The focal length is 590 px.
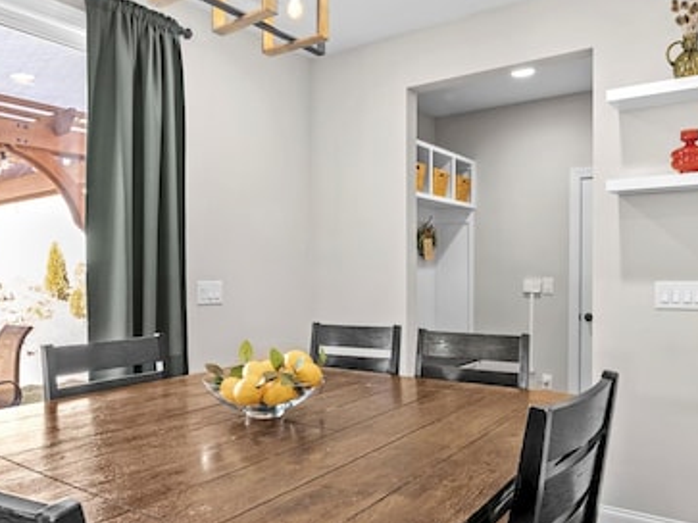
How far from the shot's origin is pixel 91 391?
2.01 meters

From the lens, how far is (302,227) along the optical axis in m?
3.92

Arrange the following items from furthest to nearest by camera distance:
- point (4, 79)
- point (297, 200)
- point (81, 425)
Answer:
point (297, 200) → point (4, 79) → point (81, 425)

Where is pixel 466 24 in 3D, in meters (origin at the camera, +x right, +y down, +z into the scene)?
(0.67, -1.34, 3.32)

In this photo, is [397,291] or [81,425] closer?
[81,425]

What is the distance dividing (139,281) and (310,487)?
6.39 ft

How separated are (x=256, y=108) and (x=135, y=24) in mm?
911

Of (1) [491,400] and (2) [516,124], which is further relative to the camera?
(2) [516,124]

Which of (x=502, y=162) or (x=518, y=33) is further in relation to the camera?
(x=502, y=162)

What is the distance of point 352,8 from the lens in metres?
3.23

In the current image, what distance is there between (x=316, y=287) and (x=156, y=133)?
1.53 metres

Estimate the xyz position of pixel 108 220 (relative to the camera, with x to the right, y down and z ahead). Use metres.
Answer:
(-1.06, -0.18, 2.67)

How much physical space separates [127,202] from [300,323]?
1.50 metres

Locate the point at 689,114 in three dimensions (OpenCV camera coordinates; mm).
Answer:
(1523, -657, 2585)

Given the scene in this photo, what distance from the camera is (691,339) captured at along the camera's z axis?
101 inches

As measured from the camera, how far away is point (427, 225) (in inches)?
196

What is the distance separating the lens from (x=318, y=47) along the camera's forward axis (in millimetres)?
1958

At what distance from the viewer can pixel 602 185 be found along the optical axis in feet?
9.21

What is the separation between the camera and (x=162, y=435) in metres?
1.44

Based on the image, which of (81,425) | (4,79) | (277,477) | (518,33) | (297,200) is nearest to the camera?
(277,477)

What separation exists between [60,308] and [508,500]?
2333 mm

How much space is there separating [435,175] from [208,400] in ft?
9.52

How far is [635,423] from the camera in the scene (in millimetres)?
2706
